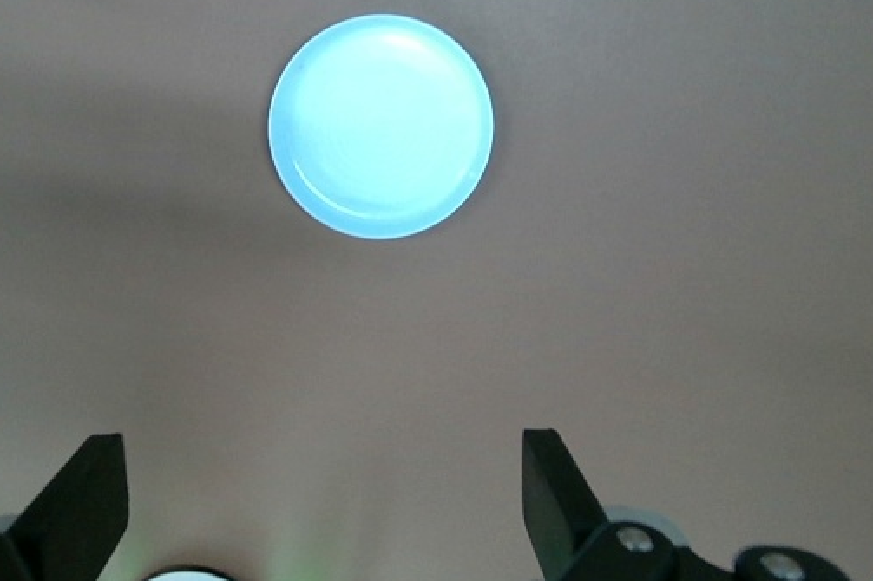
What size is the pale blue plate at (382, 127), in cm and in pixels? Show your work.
Physical size ≈ 18.4 cm
Edge pixels: (380, 14), (380, 238)
Apparent size = 238 − 14 = 224 px
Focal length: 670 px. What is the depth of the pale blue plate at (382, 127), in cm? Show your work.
Distance = focal length × physical size ÷ apparent size = 670 × 18.4 ÷ 224 = 55.0 cm
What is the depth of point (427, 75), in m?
0.550
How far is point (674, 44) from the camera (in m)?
0.551
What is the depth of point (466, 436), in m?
0.633
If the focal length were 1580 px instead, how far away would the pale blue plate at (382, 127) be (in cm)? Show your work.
Distance = focal length × physical size ÷ apparent size = 1580 × 18.4 ÷ 224 = 129.8 cm
